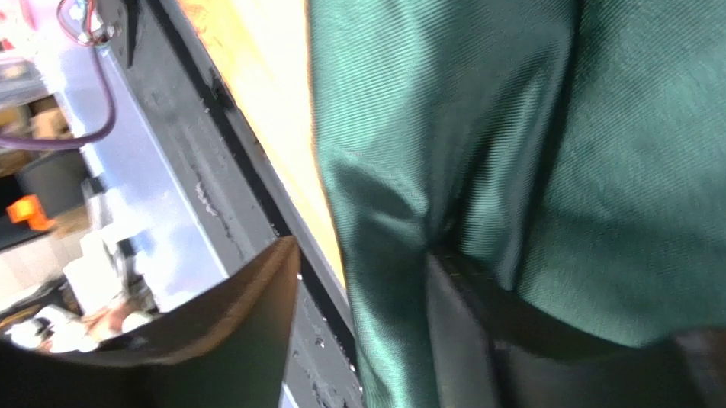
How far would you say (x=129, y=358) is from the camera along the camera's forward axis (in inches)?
2.40

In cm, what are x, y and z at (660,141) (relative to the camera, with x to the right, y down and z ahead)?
(6.0, -1.3, 9.9)

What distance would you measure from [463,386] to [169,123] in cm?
31.5

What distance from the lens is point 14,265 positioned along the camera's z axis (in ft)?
11.092

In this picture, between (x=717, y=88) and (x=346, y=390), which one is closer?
(x=717, y=88)

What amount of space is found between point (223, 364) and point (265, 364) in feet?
0.096

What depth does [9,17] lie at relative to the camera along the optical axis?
0.769 m

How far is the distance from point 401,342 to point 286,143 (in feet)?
0.388

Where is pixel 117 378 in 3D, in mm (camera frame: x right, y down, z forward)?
(-23, 16, 46)

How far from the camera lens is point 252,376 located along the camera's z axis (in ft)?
0.311

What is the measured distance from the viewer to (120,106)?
18.49 inches

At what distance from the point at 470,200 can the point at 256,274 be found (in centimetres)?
5.6

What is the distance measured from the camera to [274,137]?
23.9cm

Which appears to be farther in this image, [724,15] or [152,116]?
[152,116]

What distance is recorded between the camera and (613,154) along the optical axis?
0.107 m

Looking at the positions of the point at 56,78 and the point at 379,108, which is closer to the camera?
the point at 379,108

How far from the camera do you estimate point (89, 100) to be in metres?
0.614
